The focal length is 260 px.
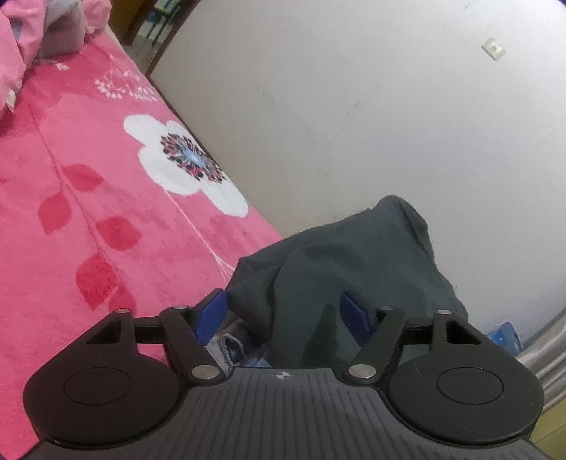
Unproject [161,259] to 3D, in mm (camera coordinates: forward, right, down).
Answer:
(232, -119, 24)

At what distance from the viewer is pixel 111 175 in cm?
24.4

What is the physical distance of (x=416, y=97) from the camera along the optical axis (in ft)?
2.63

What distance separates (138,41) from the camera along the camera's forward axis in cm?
171.8

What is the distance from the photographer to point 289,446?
38 mm

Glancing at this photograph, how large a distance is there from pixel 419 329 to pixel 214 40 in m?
1.49

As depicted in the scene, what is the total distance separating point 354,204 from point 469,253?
0.51 m

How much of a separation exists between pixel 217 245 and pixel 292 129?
86.7cm

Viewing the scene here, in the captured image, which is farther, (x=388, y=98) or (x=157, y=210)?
(x=388, y=98)

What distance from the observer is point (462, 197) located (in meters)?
0.82

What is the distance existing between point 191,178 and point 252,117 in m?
0.87

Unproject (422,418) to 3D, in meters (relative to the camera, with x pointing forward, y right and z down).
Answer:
(0.041, 0.029, 0.039)

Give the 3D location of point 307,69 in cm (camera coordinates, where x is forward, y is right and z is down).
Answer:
(93.8, 8.6, -67.1)

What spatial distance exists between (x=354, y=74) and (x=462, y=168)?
53.9 cm

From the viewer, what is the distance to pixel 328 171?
1.02 meters

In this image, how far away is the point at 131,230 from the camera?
22.6cm

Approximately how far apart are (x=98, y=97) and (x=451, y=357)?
48.4 cm

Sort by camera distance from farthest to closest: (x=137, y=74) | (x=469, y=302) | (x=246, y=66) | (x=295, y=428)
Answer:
(x=246, y=66), (x=469, y=302), (x=137, y=74), (x=295, y=428)

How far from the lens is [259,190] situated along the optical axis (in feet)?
3.83

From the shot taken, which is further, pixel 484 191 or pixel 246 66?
pixel 246 66

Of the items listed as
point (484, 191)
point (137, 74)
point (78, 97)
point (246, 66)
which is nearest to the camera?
point (78, 97)

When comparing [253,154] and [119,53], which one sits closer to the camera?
[119,53]

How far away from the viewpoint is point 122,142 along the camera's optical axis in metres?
0.28
